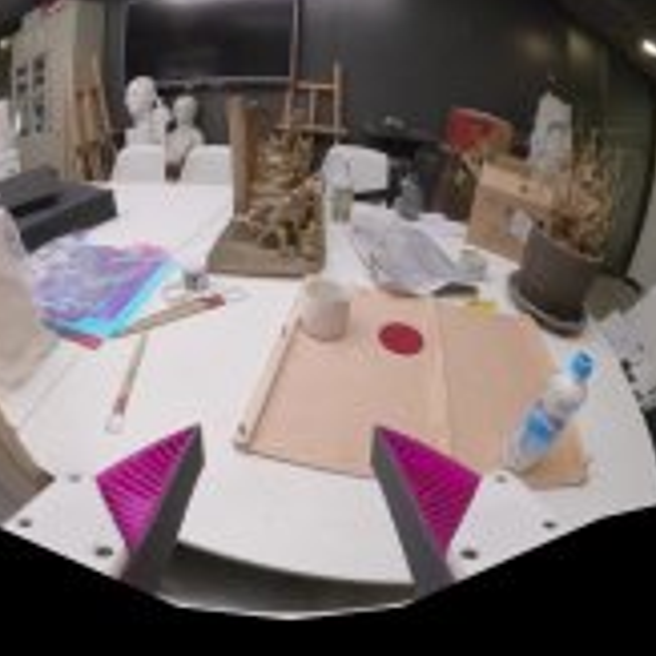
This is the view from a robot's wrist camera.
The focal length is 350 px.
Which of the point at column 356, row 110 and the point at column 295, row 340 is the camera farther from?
That's the point at column 356, row 110.
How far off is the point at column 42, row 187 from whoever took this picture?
Looks like 77 cm.
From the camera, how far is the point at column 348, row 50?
Depth: 197 cm.
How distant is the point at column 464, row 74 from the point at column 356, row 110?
Close to 94 cm.
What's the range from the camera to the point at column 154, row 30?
I'd estimate 175 cm.
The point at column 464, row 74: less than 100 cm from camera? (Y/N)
N
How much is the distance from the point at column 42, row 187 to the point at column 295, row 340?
Just about 98 cm.
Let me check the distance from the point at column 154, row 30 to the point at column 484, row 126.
Estimated: 262 cm.
